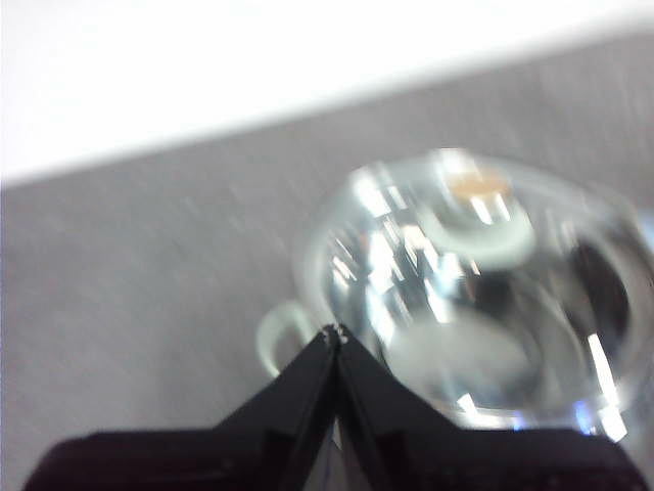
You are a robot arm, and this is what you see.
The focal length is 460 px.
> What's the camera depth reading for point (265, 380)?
16.4 inches
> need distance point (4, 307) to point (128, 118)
14.1 inches
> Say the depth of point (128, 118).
29.3 inches
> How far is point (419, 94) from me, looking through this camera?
31.0 inches
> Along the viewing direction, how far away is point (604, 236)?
13.3 inches
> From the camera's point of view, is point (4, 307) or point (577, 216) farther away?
Point (4, 307)
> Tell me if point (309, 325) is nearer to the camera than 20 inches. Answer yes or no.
Yes
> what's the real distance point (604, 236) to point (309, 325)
8.7 inches
